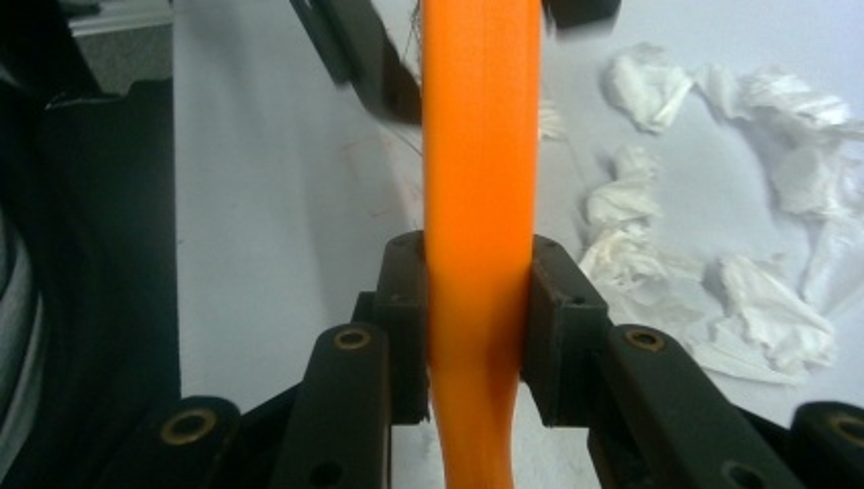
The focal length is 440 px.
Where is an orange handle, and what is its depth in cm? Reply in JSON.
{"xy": [481, 33], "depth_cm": 7.9}
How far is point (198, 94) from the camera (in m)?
0.236
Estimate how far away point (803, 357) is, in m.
0.184
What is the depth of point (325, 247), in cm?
20.5
